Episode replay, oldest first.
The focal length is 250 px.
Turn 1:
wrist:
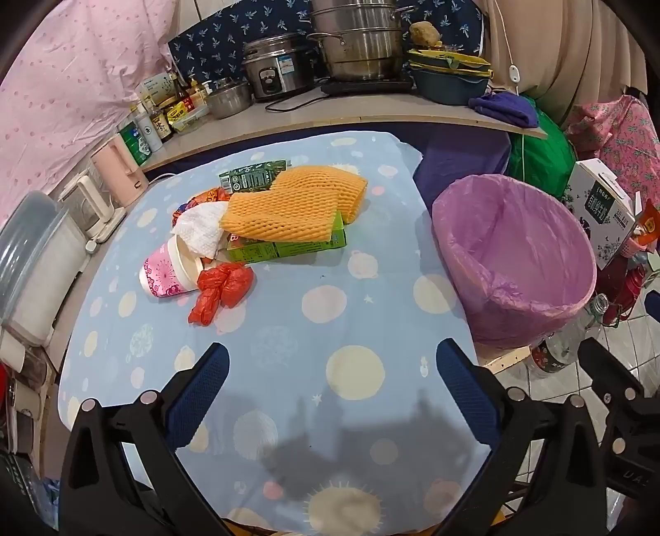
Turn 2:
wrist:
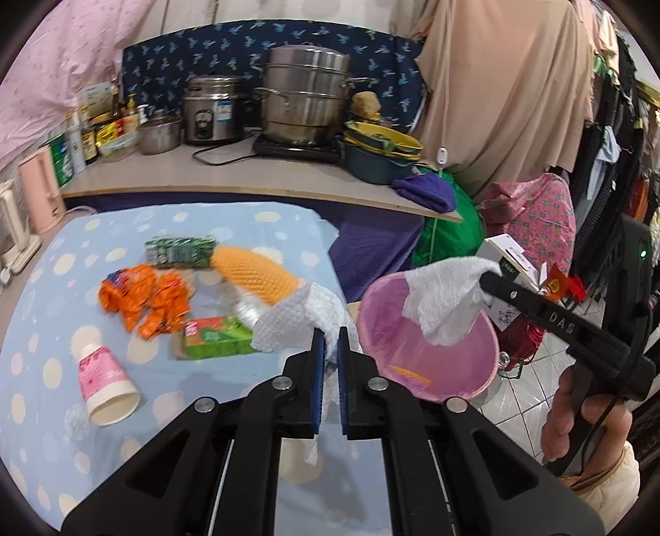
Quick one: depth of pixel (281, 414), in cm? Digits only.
6.6
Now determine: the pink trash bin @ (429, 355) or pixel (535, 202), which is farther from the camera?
pixel (535, 202)
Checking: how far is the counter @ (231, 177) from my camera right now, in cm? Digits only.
58.1
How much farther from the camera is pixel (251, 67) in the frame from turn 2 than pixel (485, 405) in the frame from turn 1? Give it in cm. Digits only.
70.4
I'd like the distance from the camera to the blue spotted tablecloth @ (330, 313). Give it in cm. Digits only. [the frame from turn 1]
26.0
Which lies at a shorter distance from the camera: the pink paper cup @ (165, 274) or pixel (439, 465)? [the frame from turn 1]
pixel (439, 465)
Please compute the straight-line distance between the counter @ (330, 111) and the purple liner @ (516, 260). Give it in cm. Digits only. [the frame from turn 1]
54.8
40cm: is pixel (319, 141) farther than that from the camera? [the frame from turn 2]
Yes
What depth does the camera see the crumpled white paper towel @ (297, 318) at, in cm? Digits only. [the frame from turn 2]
14.2
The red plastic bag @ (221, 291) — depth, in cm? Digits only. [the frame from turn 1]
27.6
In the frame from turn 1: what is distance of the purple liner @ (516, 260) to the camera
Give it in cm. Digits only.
36.5
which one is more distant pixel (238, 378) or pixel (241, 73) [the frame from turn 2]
pixel (241, 73)
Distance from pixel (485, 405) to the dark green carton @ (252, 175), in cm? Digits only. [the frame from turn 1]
42.0
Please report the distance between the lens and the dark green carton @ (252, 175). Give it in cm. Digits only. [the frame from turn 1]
38.6
